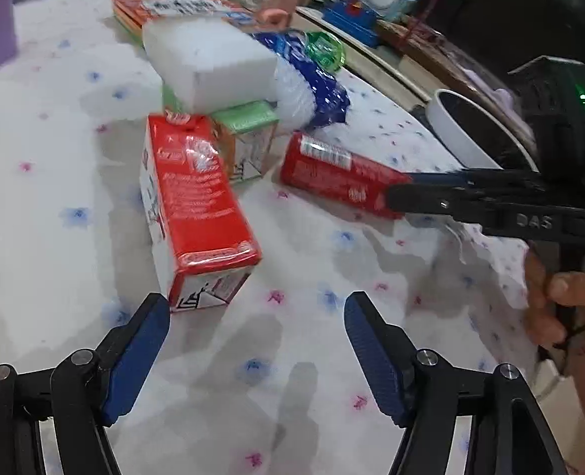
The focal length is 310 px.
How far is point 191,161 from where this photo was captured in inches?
4.76

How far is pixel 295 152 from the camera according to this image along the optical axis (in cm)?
18.7

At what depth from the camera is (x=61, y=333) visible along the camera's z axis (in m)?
0.103

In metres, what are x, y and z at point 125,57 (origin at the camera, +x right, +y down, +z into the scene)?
(-0.158, -0.174, 0.228)

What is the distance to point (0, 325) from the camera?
0.089m

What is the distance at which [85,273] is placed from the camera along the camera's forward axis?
12.3 centimetres

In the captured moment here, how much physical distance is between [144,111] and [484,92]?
109.9cm

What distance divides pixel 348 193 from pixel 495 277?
15.8 centimetres

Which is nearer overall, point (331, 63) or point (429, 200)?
point (429, 200)

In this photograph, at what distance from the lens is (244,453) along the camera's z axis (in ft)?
0.345

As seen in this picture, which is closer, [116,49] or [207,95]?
[207,95]

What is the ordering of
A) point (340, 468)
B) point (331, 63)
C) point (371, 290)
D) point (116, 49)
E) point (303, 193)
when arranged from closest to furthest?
point (340, 468), point (371, 290), point (303, 193), point (116, 49), point (331, 63)

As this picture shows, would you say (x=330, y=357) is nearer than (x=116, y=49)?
Yes

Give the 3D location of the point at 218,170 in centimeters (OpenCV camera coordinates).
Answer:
(-3.1, -2.8, 12.4)

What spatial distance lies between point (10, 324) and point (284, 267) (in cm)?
14.5

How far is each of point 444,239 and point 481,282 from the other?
0.050 m

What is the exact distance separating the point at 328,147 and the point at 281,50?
111 millimetres

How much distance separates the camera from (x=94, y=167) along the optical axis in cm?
15.5

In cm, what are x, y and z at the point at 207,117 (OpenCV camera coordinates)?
(-4.2, -6.1, 14.3)

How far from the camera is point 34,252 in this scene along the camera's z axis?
0.115m

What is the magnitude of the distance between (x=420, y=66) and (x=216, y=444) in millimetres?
1206

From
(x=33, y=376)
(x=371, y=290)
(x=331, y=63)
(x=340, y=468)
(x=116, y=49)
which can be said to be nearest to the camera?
(x=33, y=376)

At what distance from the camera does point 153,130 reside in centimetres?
12.3
